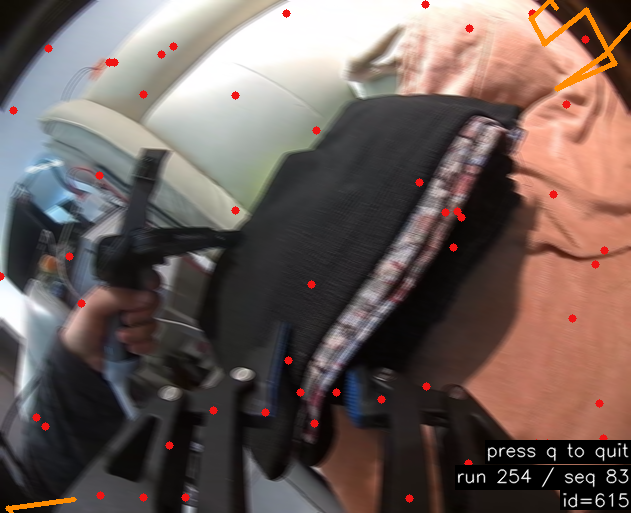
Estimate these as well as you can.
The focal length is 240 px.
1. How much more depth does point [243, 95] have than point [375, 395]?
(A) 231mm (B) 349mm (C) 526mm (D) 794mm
B
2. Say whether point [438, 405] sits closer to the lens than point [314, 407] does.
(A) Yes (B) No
A
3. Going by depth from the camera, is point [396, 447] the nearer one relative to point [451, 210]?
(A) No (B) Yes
B
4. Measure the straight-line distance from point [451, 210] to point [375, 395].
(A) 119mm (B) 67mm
B
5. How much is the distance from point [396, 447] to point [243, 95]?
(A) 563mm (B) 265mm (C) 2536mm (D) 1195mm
A
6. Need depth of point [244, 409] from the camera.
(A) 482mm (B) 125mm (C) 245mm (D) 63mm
D
